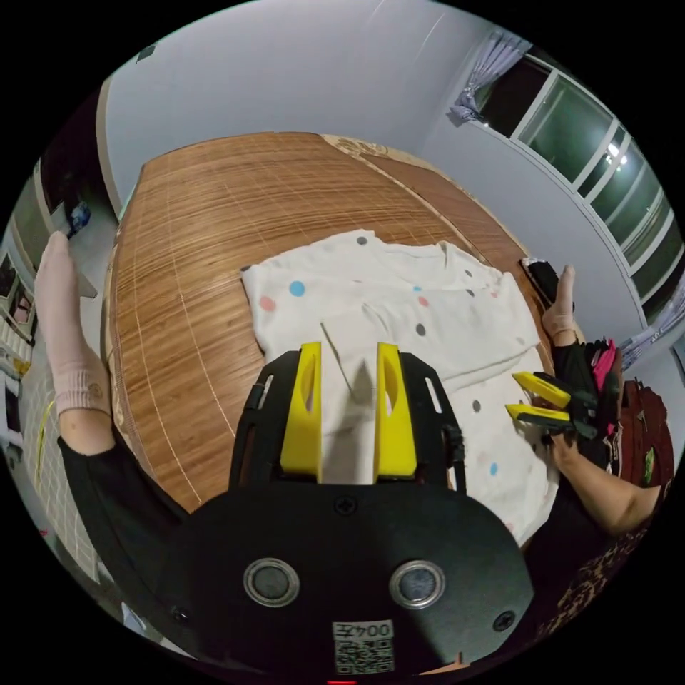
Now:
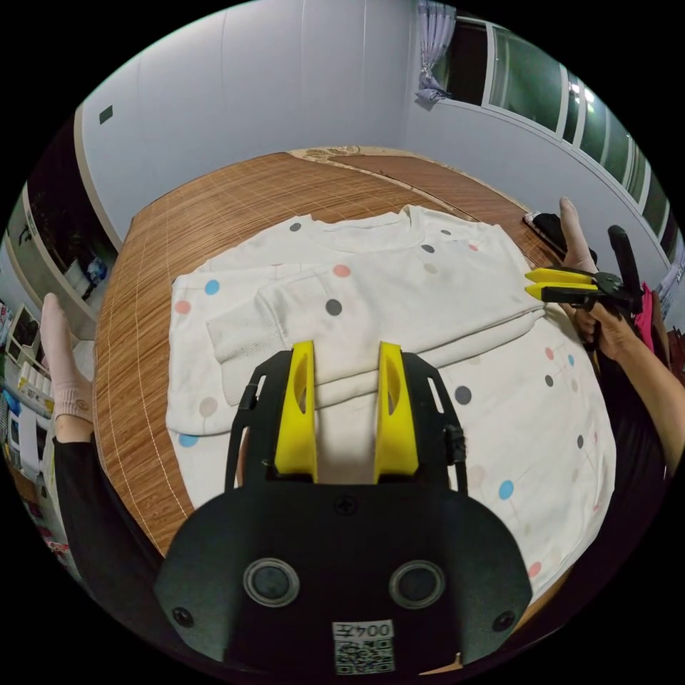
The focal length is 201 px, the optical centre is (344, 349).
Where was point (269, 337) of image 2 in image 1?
[362, 352]
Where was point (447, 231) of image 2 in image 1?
[469, 272]
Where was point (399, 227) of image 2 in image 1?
[436, 262]
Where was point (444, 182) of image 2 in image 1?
[462, 210]
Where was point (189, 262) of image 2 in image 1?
[244, 244]
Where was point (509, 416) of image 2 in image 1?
[496, 423]
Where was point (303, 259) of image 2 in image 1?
[373, 279]
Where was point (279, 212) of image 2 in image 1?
[333, 212]
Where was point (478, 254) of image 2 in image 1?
[489, 299]
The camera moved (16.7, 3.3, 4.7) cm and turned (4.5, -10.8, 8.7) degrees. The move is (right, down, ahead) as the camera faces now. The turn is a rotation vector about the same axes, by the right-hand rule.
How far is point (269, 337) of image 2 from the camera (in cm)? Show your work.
Same point in image 1: (362, 352)
Lens distortion: small
Corrected for the turn = (362, 352) rotated by (-4.5, 10.8, -8.7) degrees = (403, 362)
Shift in x = 403 - 269 = 134 px
Pixels from centre = 403 - 344 = 59 px
Depth = (focal length * move right - pixels from centre * move ahead) / shift = (201 * 16.7 - 59 * 4.7) / 134 = (3356.7 - 277.3) / 134 = 3079.4 / 134 = 23.0 cm
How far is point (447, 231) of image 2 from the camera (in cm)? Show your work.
Same point in image 1: (469, 272)
Lens distortion: too large to triangulate
Estimated depth ~ 38.4 cm
